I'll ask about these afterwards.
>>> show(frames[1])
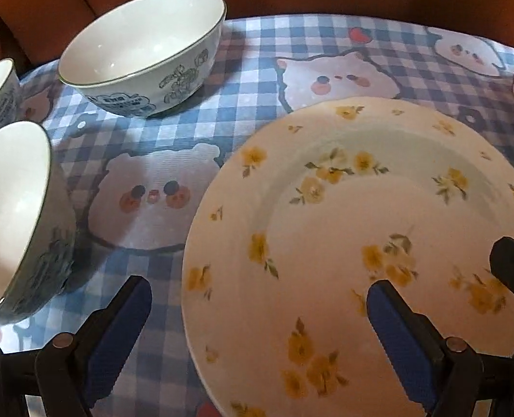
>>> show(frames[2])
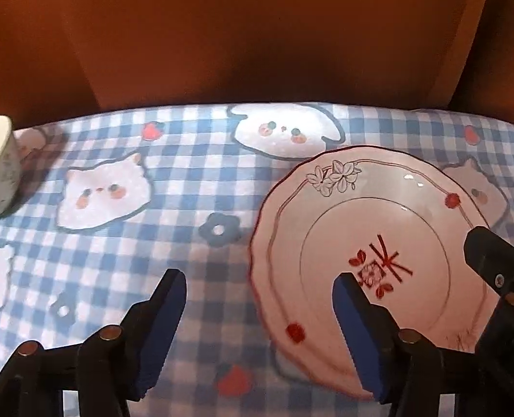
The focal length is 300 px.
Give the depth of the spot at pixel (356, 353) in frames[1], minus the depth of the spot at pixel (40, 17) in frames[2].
-57 millimetres
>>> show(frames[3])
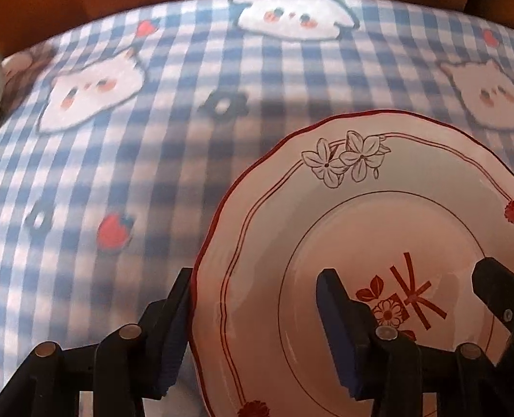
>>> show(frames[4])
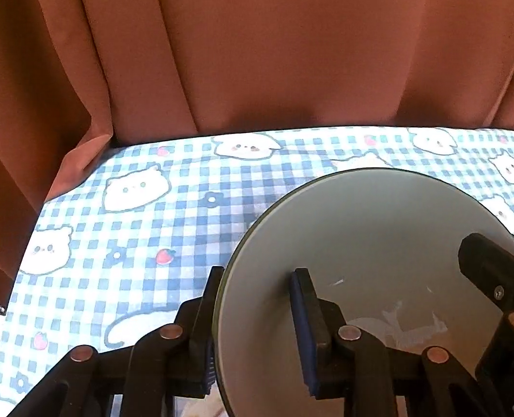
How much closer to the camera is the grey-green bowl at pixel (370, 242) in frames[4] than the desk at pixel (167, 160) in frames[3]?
38 millimetres
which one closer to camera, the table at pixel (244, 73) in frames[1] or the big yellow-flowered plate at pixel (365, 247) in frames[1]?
the big yellow-flowered plate
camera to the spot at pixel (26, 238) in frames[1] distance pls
approx. 149 millimetres
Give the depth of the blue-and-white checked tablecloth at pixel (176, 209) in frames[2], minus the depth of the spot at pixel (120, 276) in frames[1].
71 millimetres
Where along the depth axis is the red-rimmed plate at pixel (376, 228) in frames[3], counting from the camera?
approx. 131 millimetres
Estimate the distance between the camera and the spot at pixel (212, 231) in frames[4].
approx. 357 millimetres
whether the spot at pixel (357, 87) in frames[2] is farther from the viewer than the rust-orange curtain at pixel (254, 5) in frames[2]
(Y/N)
Y
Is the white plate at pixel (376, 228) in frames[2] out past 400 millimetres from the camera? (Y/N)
N
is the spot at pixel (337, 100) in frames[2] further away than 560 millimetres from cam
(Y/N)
N
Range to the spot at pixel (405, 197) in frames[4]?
approx. 120 millimetres
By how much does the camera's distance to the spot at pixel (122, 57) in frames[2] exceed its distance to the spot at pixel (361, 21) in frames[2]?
approx. 38 millimetres
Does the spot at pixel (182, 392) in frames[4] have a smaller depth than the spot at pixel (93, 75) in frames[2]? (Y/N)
Y
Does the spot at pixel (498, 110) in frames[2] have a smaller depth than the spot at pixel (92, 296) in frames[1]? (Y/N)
N
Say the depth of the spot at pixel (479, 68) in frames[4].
approx. 374 millimetres
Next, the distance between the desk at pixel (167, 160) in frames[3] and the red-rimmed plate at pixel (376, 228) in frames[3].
approx. 119 millimetres
